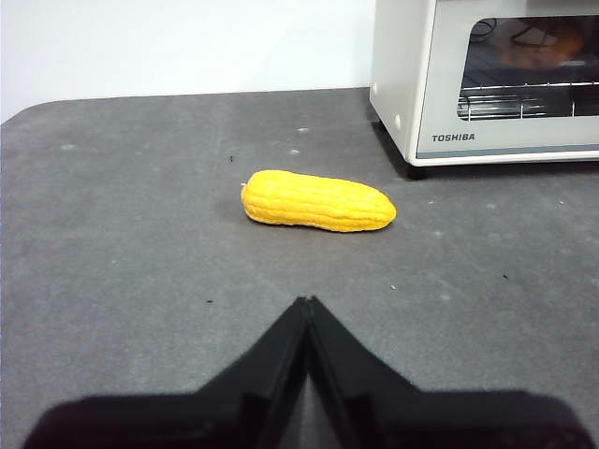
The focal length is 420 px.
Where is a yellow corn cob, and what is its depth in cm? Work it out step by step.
Pixel: (277, 196)
Opposite edges: (240, 193), (395, 210)
Apparent span = √((395 − 240)² + (210 − 193)²) = 156 px
True span ≈ 13.4 cm
Distance = focal length × true span / apparent span = 420 × 13.4 / 156 = 36.1 cm
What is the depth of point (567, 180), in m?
0.437
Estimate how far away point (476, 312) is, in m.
0.286
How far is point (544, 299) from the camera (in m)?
0.295
